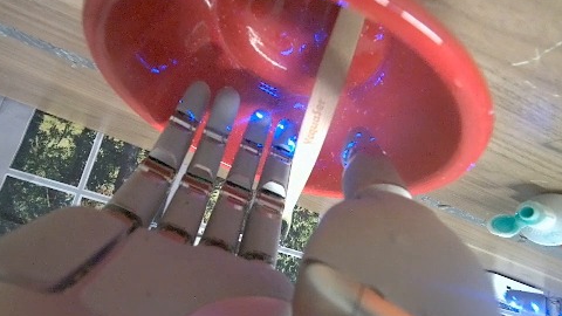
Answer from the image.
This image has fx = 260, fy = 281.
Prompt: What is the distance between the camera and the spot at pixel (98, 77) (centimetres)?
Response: 25.7cm.

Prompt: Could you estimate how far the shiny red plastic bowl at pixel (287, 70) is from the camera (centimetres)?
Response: 17.1cm.

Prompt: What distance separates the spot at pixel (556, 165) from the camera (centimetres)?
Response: 18.5cm.

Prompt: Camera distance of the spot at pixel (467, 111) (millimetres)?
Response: 77mm.

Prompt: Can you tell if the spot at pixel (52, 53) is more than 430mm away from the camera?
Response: No.

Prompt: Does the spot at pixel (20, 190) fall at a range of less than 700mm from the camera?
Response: Yes.

